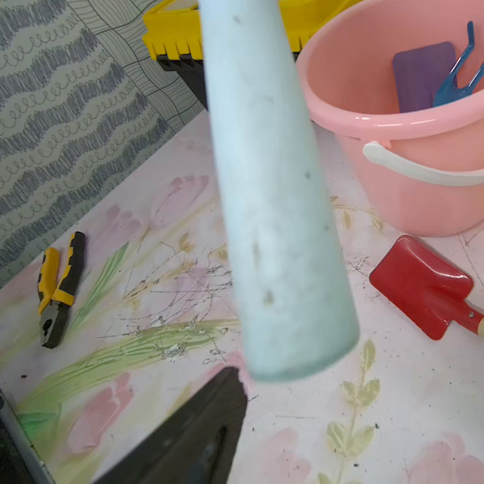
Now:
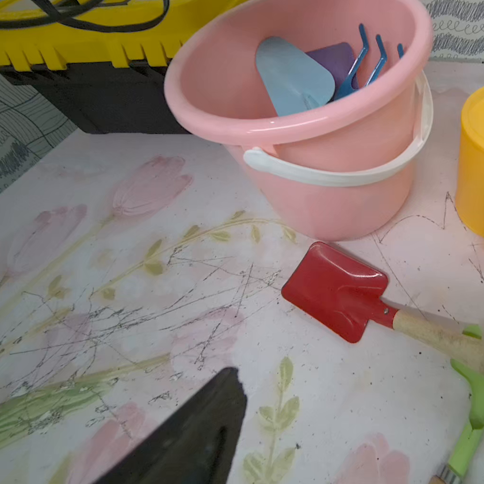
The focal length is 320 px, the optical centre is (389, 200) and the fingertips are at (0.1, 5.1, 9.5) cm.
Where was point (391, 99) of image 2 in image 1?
out of view
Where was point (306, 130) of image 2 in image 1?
[421, 128]
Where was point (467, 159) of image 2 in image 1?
out of view
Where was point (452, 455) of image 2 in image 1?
out of view
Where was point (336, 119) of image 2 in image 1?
[450, 120]
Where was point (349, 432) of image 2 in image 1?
[425, 425]
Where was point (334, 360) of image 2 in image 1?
[415, 353]
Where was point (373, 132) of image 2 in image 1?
[479, 134]
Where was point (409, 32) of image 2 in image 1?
out of view
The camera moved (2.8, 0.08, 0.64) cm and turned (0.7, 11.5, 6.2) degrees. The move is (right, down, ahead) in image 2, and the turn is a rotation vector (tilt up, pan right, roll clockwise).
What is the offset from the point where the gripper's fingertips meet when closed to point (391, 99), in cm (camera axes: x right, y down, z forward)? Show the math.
In image 1: out of view, so can't triangulate
Depth ≈ 21.7 cm
Right of the camera ≈ 0.1 cm
Down from the camera ≈ -6.4 cm
From the fingertips = (right, down, depth) − fingertips = (0.1, -6.4, 21.7) − (0.1, 5.1, 9.5) = (0.0, -11.5, 12.2) cm
Between the fingers? no
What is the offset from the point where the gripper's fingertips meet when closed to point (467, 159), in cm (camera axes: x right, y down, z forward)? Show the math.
In image 1: out of view, so can't triangulate
Depth ≈ 28.8 cm
Right of the camera ≈ 7.0 cm
Down from the camera ≈ -3.4 cm
From the fingertips = (right, down, depth) − fingertips = (7.0, -3.4, 28.8) − (0.1, 5.1, 9.5) = (6.9, -8.5, 19.3) cm
Between the fingers? no
